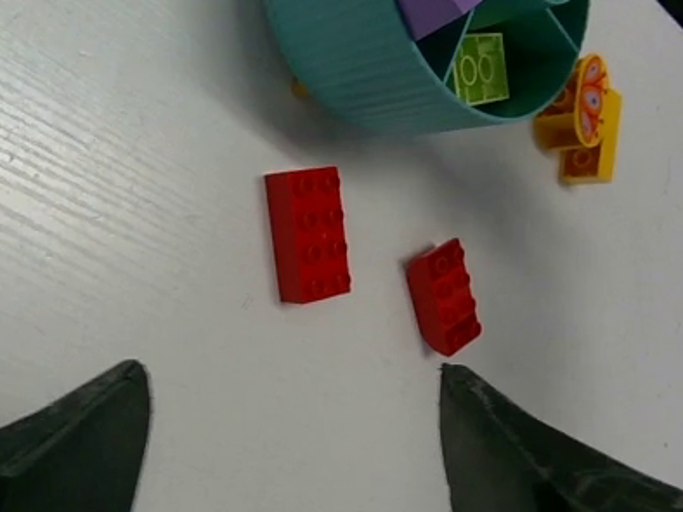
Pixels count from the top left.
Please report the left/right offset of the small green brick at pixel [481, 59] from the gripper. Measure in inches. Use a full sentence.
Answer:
The lateral offset of the small green brick at pixel [481, 59] from the gripper fingertips is 3.2 in to the right.
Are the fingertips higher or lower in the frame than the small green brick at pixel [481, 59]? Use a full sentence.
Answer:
The fingertips are lower in the frame.
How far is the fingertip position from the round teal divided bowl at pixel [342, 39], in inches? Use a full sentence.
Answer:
The Euclidean distance from the gripper fingertips to the round teal divided bowl at pixel [342, 39] is 7.0 in.
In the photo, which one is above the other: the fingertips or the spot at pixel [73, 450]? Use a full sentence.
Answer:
The fingertips appear above the spot at pixel [73, 450] in the photo.
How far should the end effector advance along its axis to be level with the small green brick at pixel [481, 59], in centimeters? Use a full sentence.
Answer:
The along-axis distance from the fingertips to the small green brick at pixel [481, 59] works out to 20.9 cm.
